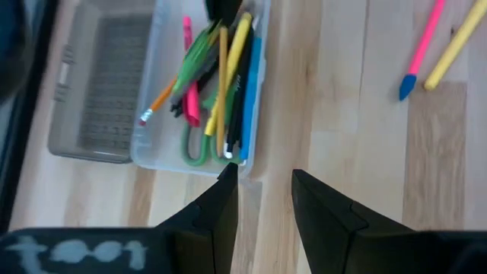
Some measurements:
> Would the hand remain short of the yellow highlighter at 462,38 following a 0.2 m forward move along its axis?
no
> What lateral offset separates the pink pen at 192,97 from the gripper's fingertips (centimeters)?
6.8 cm left to line up with the pink pen at 192,97.
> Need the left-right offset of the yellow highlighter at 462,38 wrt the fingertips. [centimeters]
19.0 cm right, more or less.
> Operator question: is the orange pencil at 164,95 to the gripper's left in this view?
yes
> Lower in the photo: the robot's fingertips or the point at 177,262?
In the photo, the point at 177,262 appears lower than the robot's fingertips.
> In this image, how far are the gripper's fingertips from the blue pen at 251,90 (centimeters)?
About 16.2 cm.
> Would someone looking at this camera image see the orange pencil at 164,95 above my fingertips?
Yes.
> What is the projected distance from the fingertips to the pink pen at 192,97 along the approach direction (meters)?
About 0.171 m.
